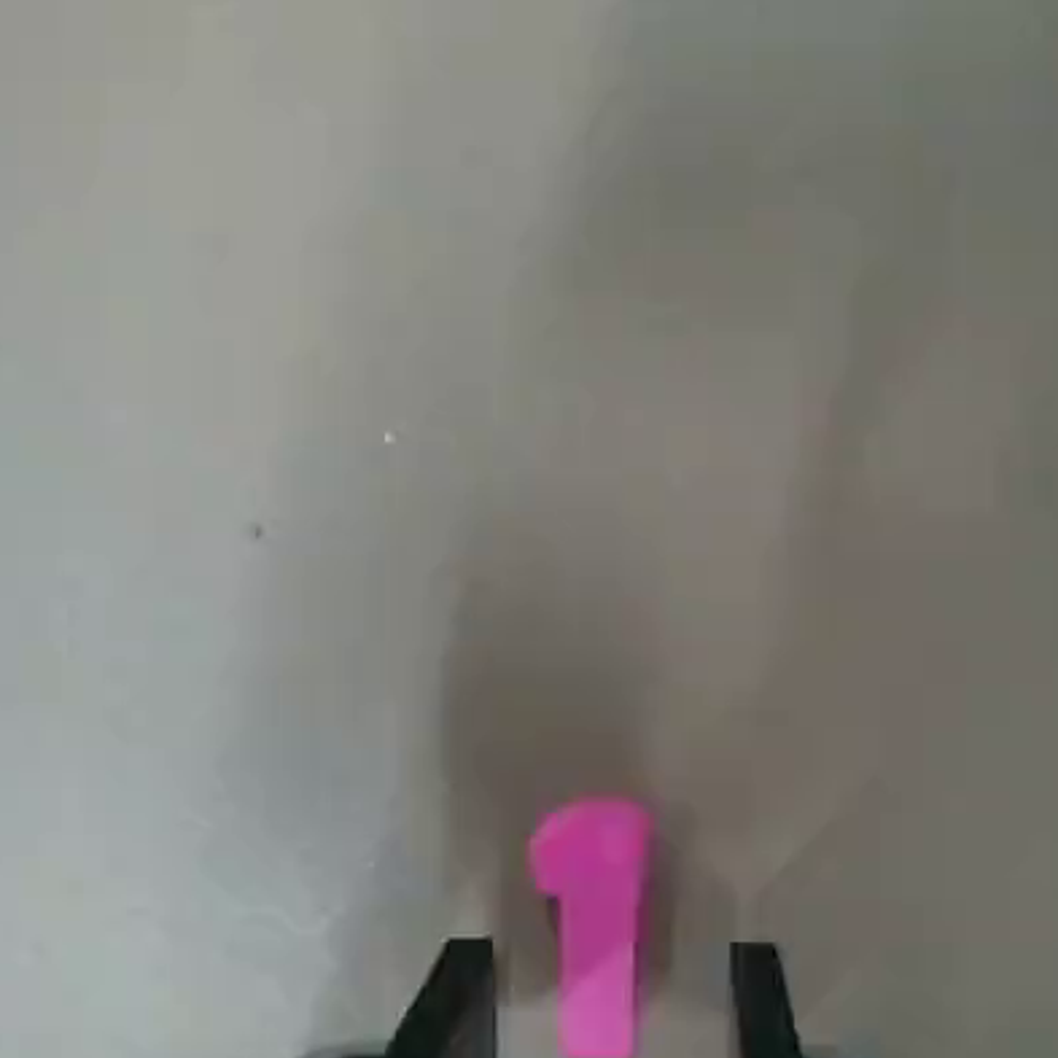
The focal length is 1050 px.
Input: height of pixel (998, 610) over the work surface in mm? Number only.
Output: 0
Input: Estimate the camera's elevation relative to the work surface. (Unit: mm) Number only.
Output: 150
